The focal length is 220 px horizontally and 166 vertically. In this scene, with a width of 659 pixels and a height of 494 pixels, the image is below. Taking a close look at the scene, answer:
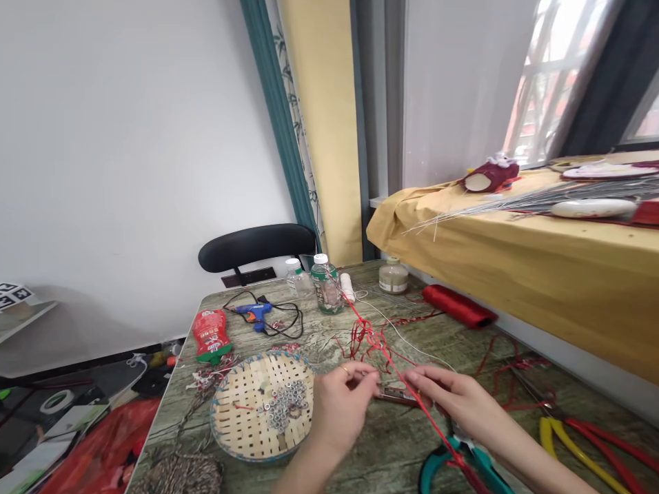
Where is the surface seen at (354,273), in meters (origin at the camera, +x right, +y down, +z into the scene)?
(0.081, 0.124, 0.783)

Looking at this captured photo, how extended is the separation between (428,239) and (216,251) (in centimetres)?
68.5

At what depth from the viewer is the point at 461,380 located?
11.02 inches

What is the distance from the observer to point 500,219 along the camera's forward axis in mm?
395

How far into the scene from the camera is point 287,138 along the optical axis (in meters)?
0.659

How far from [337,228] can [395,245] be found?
191 mm

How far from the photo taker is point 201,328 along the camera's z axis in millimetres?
519

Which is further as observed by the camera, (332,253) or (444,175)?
(332,253)

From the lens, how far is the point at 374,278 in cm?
74.4

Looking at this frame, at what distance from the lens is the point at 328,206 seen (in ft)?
2.175

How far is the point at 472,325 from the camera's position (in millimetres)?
504

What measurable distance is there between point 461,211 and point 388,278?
0.888 feet

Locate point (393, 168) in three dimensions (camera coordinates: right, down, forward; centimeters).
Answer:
(16.0, -27.3, 60.6)

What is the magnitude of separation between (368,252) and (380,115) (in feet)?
1.761

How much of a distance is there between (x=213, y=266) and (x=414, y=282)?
70.3 cm

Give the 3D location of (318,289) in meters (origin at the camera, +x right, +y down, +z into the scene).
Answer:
(-0.028, 0.138, 0.528)

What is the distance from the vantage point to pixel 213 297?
695 mm

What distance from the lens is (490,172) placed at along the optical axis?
0.540 metres

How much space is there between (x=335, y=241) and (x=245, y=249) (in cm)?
35.1
